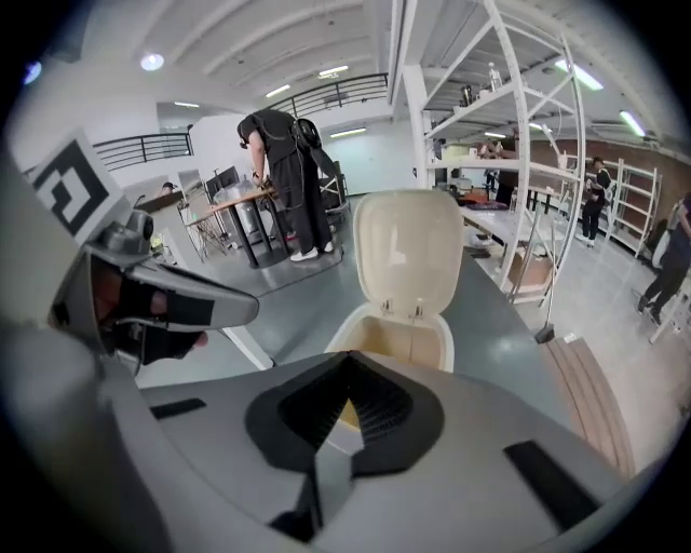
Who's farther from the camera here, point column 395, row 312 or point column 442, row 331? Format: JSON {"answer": "point column 395, row 312"}
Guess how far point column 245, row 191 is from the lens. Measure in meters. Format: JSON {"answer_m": 2.20}
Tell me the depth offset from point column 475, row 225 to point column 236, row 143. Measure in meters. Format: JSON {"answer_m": 1.01}
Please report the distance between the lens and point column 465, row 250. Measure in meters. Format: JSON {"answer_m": 1.29}
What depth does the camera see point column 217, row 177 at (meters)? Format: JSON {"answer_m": 3.11}
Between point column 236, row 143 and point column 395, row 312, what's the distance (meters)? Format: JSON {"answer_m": 4.81}
